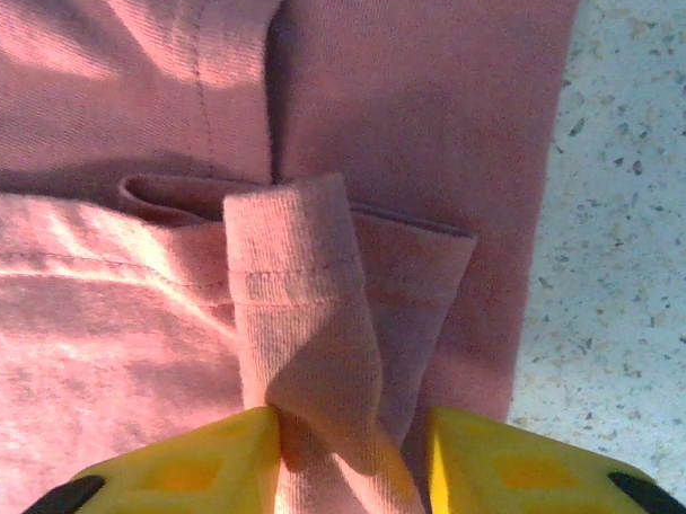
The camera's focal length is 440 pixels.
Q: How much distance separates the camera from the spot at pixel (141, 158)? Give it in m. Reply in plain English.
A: The depth is 0.106 m.
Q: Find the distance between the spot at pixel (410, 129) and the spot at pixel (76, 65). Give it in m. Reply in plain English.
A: I'd say 0.076 m.
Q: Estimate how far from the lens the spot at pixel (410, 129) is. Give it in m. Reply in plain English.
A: About 0.104 m.
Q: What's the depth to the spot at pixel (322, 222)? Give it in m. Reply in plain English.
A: I'd estimate 0.078 m.
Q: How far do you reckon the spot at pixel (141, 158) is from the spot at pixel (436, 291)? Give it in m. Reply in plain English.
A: Around 0.077 m.
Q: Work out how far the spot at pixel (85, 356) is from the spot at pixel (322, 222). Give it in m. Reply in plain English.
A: I get 0.073 m.
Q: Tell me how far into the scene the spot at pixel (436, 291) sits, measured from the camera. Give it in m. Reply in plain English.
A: Close to 0.104 m.
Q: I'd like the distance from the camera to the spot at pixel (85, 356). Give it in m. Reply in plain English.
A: I'd estimate 0.107 m.
